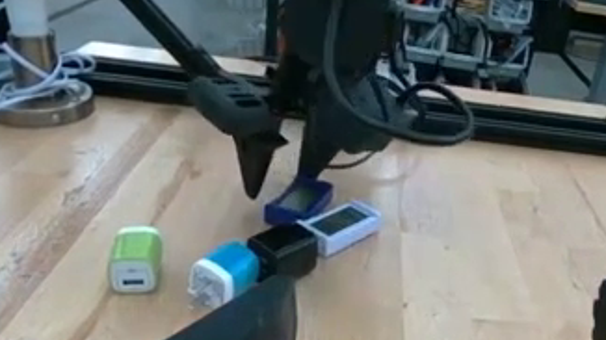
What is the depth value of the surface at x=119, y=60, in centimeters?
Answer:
Depth: 73.0 cm.
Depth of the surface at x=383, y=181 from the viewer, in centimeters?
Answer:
55.7 cm, roughly.
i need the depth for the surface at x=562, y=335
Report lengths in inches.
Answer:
It's roughly 14.8 in from the lens.
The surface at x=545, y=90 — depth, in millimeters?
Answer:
About 3205 mm.
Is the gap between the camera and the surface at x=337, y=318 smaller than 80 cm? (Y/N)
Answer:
Y
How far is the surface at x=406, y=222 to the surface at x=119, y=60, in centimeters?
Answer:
About 41.2 cm, straight-line.
